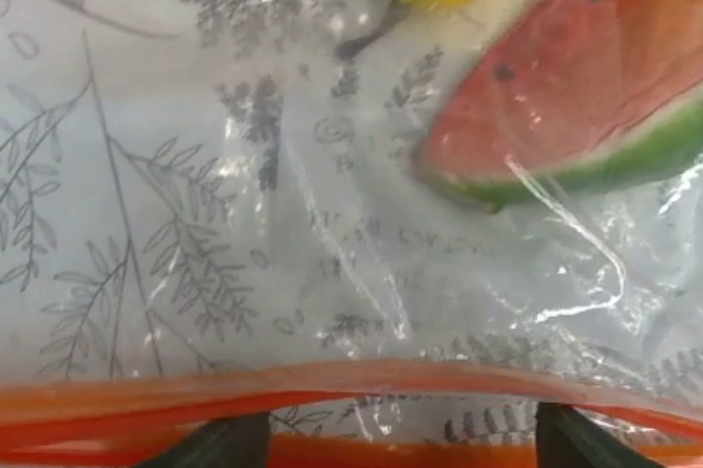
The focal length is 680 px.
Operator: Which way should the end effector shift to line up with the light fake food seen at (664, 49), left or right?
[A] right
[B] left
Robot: [A] right
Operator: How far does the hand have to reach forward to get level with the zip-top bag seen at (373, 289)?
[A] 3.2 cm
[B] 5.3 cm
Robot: [A] 3.2 cm
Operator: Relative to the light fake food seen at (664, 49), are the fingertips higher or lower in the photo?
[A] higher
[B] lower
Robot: [B] lower
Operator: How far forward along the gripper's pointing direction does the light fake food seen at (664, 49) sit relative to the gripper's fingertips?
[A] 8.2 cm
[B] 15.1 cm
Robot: [A] 8.2 cm
